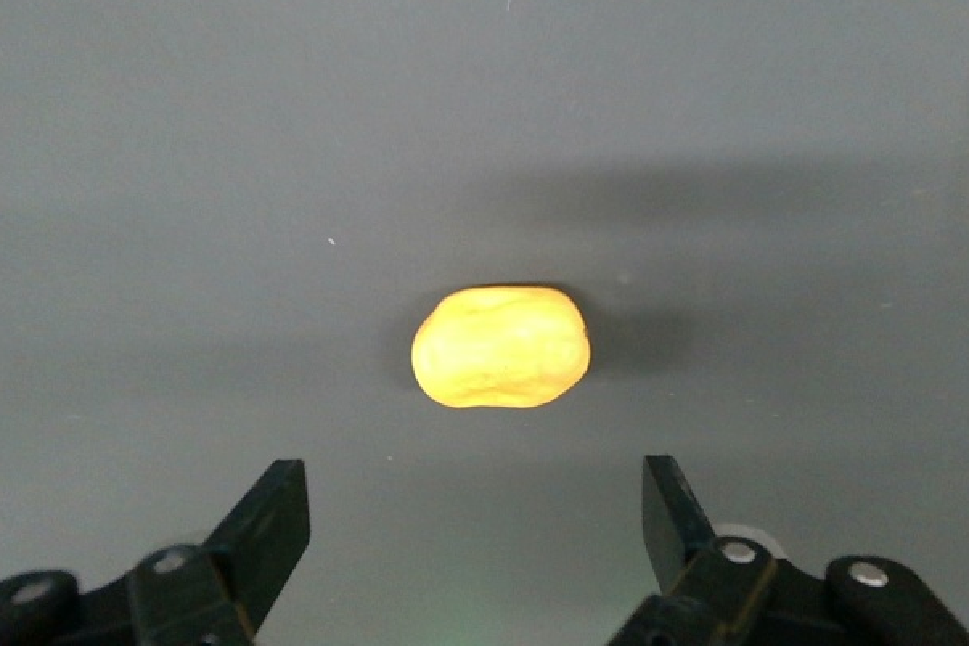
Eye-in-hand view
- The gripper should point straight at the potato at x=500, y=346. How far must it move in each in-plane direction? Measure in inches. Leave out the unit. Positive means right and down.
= 0.1, -0.5
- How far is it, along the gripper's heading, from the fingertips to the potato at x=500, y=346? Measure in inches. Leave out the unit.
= 5.5
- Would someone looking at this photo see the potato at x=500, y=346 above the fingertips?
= yes
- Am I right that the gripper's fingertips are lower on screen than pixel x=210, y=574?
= no
